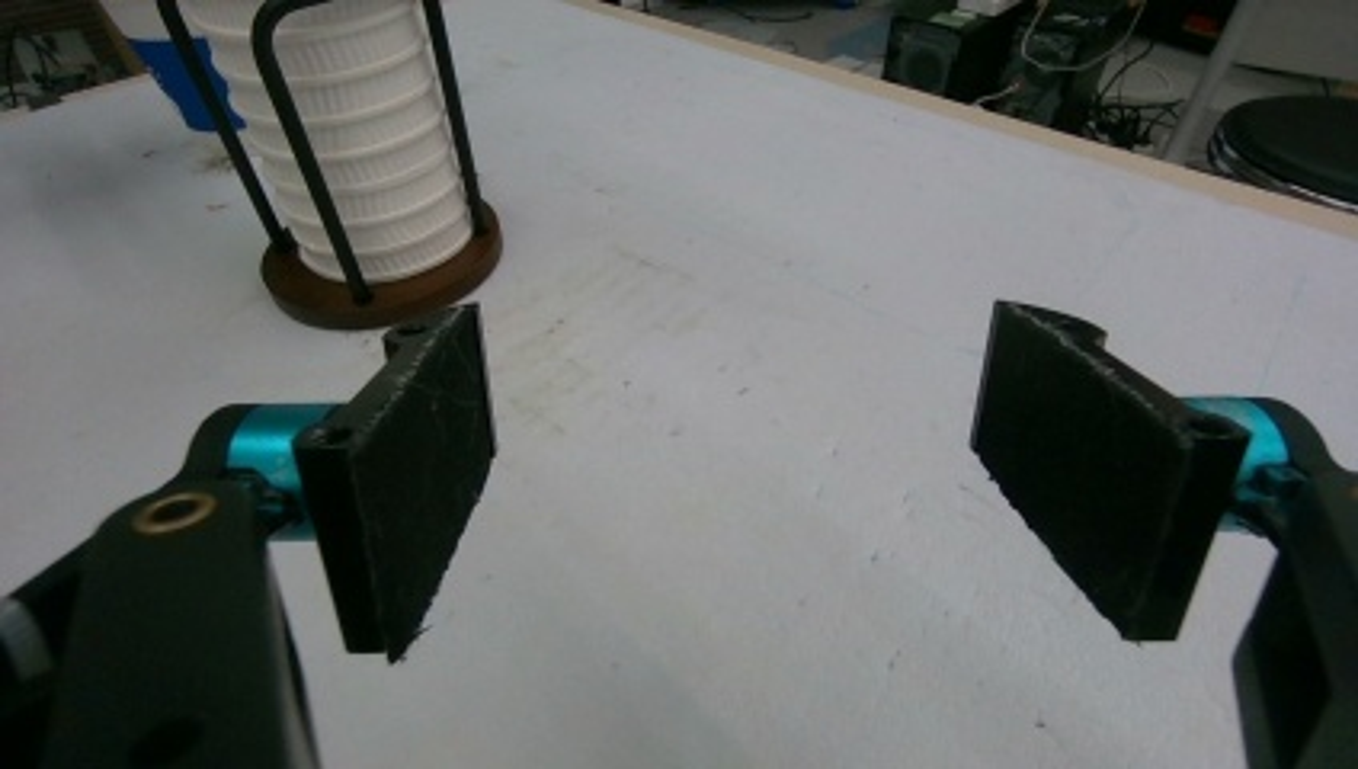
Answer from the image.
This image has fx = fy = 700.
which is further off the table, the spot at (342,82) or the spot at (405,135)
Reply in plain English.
It's the spot at (342,82).
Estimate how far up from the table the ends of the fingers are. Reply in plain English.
The drop is 4.1in.
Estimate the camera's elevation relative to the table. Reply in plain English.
The camera is at 7.3in.
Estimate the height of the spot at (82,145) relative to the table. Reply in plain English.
It's 0.0in up.
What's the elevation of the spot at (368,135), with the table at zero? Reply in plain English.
It's 2.9in up.
